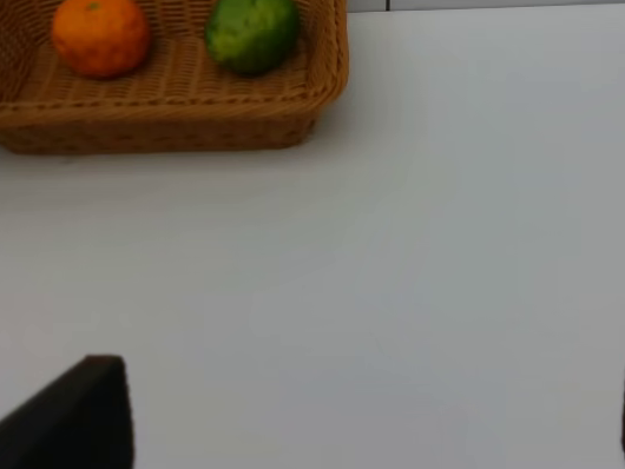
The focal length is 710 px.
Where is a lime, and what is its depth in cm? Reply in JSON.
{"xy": [254, 22], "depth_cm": 55.9}
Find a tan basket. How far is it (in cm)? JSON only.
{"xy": [181, 104], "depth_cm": 49.1}
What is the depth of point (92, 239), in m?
0.492
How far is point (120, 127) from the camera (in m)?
0.510
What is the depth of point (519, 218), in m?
0.501
